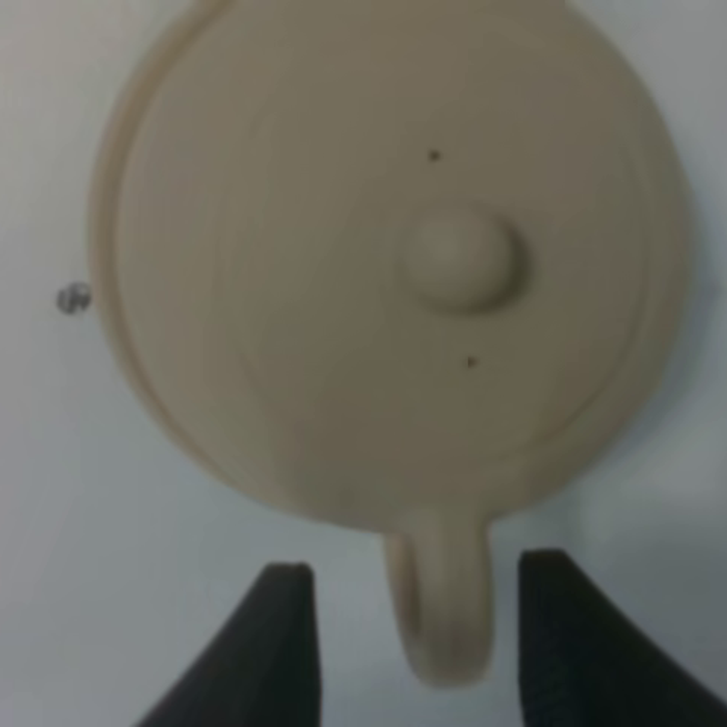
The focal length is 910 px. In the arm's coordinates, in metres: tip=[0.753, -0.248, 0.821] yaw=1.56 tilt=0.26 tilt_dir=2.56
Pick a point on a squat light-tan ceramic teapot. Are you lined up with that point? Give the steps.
Squat light-tan ceramic teapot: at (456, 235)
Spot straight below the gripper: (346, 469)
Offset right in the image ≈ 0.017 m
Offset up in the image ≈ 0.046 m
Image right, in the arm's axes = (cos(yaw), sin(yaw)) = (cos(1.56), sin(1.56)) = (0.011, 1.000)
Image up, in the arm's axes = (-sin(yaw), cos(yaw)) = (-1.000, 0.011)
Move = offset right × image right + offset up × image up = 0.017 × (0.011, 1.000) + 0.046 × (-1.000, 0.011) = (-0.046, 0.018) m
Goal = tip + move = (0.753, -0.248) + (-0.046, 0.018) = (0.707, -0.230) m
Length of the move = √((-0.046)² + 0.018²) = 0.049 m
Lined up (within 0.02 m)? 0.049 ≥ 0.02, so no
